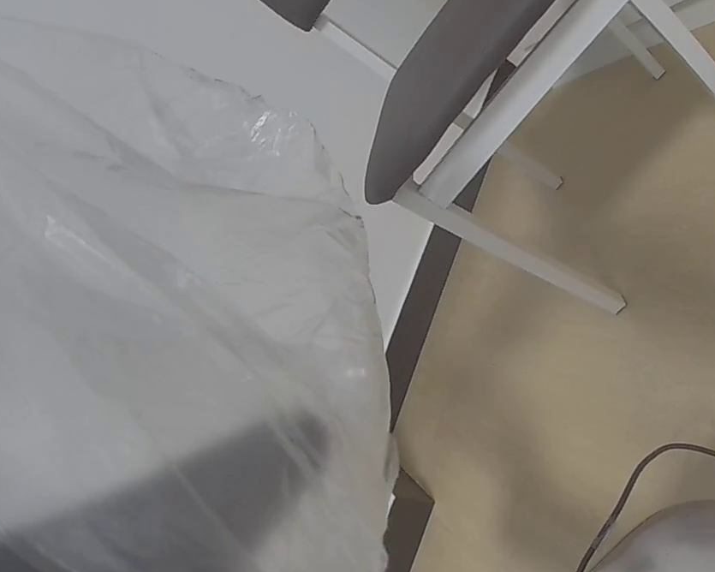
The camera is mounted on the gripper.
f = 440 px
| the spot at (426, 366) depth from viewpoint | 45.0 inches |
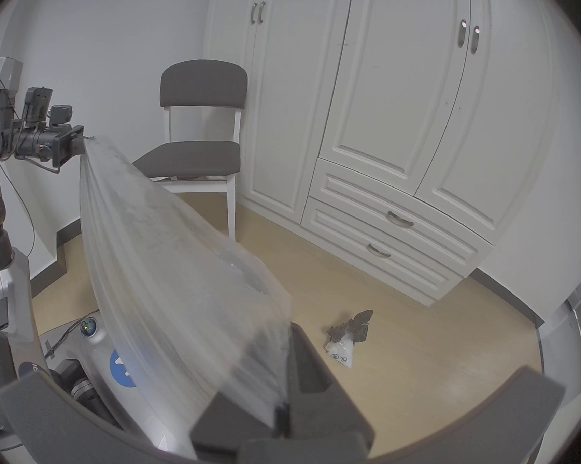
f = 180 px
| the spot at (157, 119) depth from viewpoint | 31.2 inches |
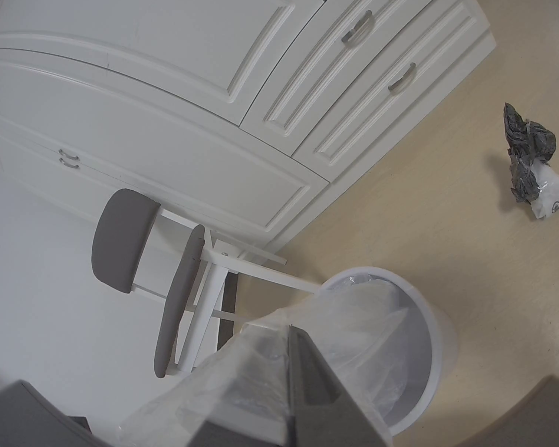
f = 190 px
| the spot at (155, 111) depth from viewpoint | 18.0 inches |
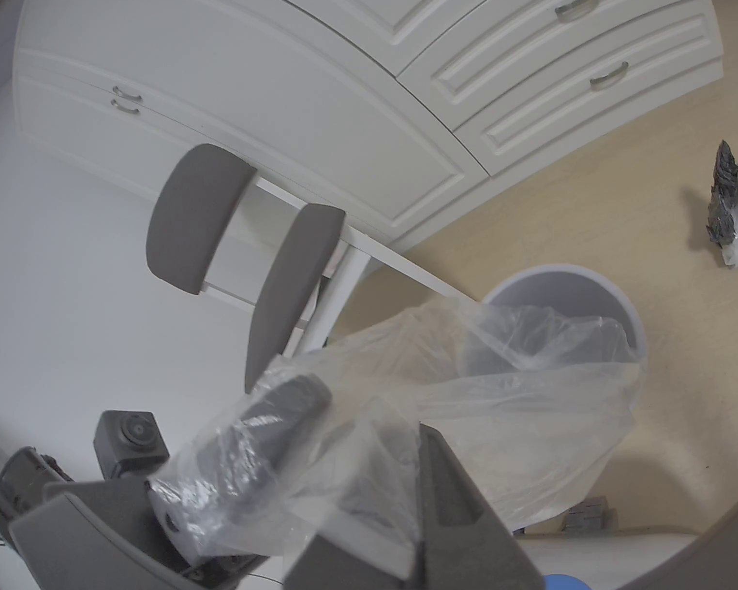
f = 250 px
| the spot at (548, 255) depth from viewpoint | 18.9 inches |
